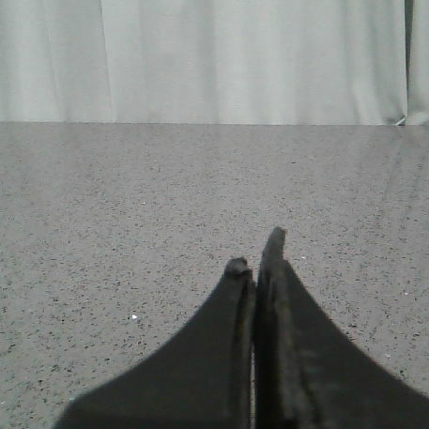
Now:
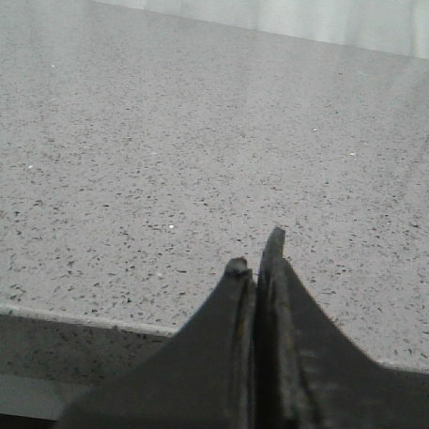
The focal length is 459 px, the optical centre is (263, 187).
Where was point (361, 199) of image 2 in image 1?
hidden
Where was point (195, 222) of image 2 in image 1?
hidden
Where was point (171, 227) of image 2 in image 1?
hidden
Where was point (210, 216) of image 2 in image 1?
hidden
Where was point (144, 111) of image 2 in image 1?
[127, 249]
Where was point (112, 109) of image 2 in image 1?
[100, 253]
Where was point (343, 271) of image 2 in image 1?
hidden
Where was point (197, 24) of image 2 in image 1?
[165, 130]
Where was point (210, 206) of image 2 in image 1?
hidden
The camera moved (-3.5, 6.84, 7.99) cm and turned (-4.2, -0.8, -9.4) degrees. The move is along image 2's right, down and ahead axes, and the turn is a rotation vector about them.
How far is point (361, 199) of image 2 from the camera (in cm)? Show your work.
In image 1: hidden, so can't triangulate
Depth by eye ≈ 30.6 cm
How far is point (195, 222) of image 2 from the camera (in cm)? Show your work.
In image 1: hidden, so can't triangulate
Depth by eye ≈ 25.4 cm
